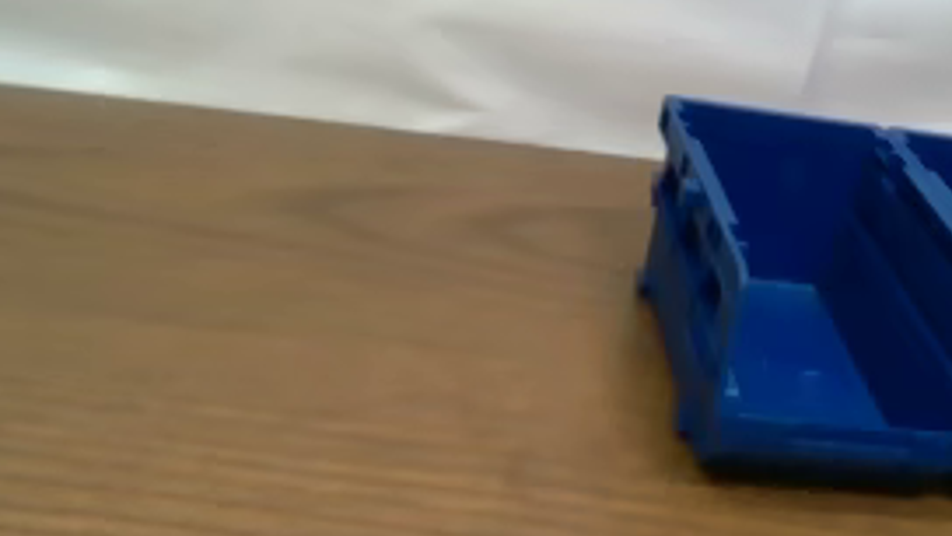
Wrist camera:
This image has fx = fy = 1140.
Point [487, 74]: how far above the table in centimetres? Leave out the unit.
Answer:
3.4
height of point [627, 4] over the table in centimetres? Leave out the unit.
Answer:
8.0
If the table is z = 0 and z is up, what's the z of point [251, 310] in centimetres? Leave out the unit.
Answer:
0.0
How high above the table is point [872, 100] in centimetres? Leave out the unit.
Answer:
4.9
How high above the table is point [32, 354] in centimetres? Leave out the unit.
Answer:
0.0
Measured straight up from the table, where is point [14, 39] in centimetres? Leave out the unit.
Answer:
2.0
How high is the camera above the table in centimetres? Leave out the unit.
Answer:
24.6
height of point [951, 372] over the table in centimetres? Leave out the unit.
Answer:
4.3
